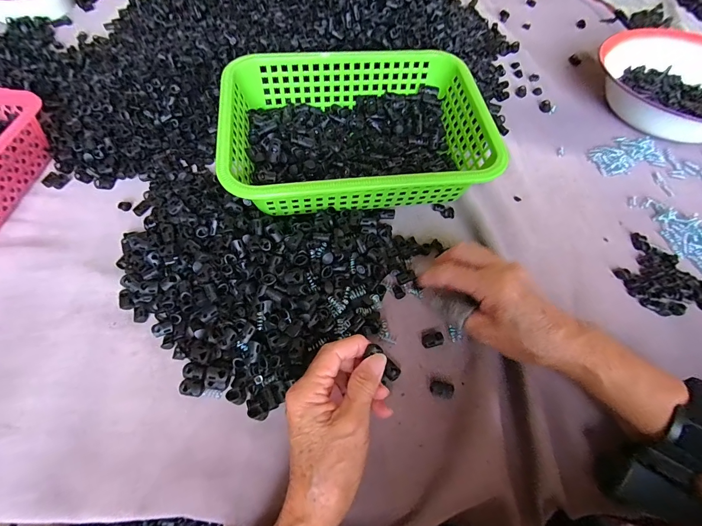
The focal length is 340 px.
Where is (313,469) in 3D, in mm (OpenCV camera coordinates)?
(-24, 134, 219)

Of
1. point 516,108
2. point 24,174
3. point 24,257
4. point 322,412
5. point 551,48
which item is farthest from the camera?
point 551,48

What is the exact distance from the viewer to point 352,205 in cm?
38.7

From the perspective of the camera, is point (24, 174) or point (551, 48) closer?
point (24, 174)

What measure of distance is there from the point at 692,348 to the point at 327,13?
2.000 feet

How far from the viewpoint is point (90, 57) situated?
58.3 centimetres

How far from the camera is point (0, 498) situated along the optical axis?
26.5cm

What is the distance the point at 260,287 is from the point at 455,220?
0.24 m

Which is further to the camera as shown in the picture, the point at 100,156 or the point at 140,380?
the point at 100,156

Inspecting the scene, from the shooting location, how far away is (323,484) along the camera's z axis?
21.5cm

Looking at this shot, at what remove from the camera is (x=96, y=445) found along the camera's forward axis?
287mm

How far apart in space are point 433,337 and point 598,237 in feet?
0.86

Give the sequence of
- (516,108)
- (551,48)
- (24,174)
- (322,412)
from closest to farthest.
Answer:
(322,412) < (24,174) < (516,108) < (551,48)

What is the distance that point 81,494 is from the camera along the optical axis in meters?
0.27

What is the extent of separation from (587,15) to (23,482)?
3.897 ft

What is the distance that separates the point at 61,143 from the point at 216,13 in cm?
30.4

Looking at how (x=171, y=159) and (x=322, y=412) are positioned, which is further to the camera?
(x=171, y=159)

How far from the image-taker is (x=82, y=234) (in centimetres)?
39.9

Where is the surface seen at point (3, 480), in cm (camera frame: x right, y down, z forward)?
(-27.7, 17.3, 27.0)

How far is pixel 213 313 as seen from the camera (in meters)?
0.34

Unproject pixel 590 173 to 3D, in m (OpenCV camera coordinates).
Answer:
(0.337, -0.126, 0.477)

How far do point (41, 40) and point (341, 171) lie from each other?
2.187 feet

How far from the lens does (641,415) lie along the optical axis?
25.2 cm
